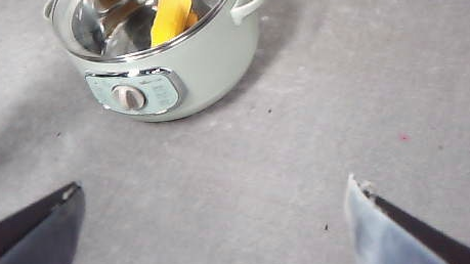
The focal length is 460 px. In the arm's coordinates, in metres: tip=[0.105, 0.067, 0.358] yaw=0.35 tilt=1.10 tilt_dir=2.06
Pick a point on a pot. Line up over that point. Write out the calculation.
Pot: at (206, 71)
Spot straight below the gripper: below the picture
Offset right in the picture ~ -0.086 m
Offset up in the picture ~ 0.316 m
Picture right, in the arm's axes = (cos(yaw), sin(yaw)) = (cos(0.35), sin(0.35)) = (0.939, 0.343)
Picture up, in the arm's axes = (-sin(yaw), cos(yaw)) = (-0.343, 0.939)
Move = offset right * picture right + offset up * picture up = -0.086 * (0.939, 0.343) + 0.316 * (-0.343, 0.939) = (-0.189, 0.267) m
Goal = tip + move = (0.105, 0.067) + (-0.189, 0.267) = (-0.084, 0.334) m
Distance to move = sqrt((-0.189)**2 + 0.267**2) = 0.327 m
Lined up already (within 0.02 m)? 0.327 >= 0.02, so no
